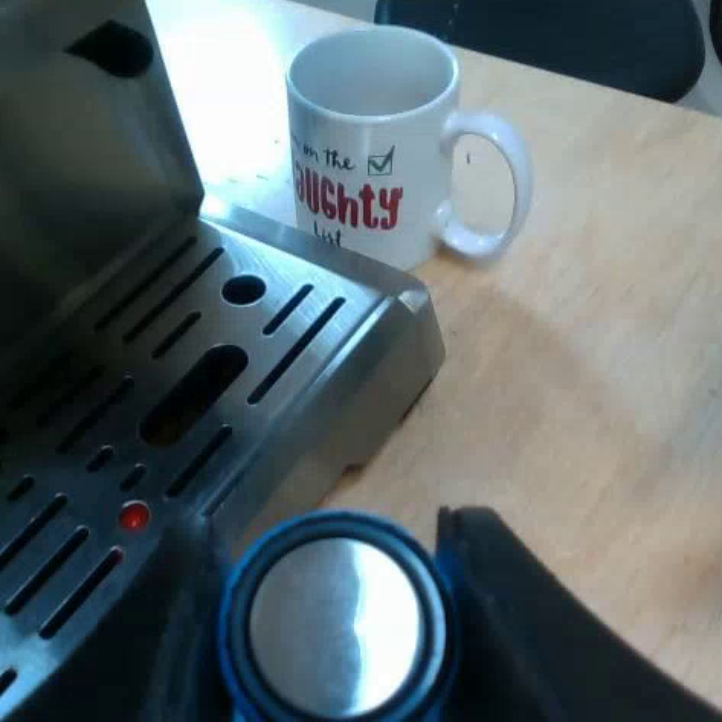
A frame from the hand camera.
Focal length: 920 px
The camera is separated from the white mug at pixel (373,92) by 47.4 centimetres.
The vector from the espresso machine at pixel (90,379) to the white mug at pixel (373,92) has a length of 21.8 centimetres.
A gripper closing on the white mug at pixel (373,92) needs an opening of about 10.8 centimetres.
